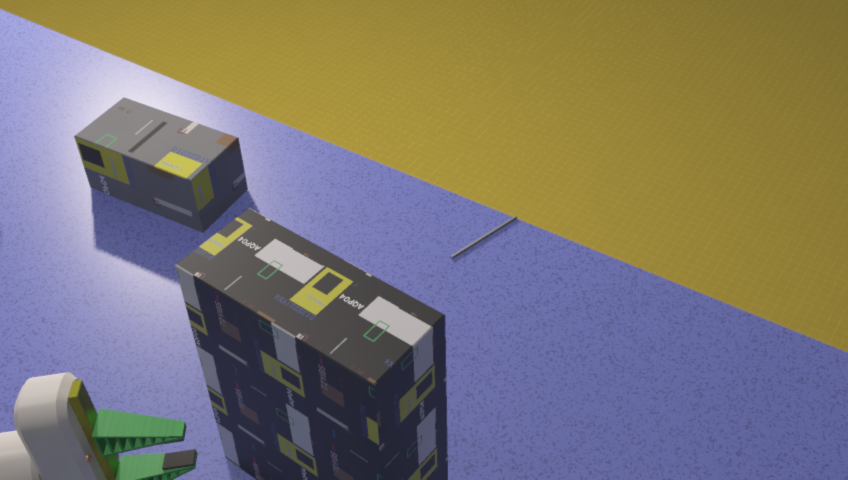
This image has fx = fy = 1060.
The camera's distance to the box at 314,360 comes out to 616 mm.
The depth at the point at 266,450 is 742 mm.
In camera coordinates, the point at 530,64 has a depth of 2621 mm.
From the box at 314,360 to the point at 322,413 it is 50 mm.
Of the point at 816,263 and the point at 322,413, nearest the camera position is the point at 322,413.
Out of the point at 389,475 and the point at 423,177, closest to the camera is the point at 389,475.
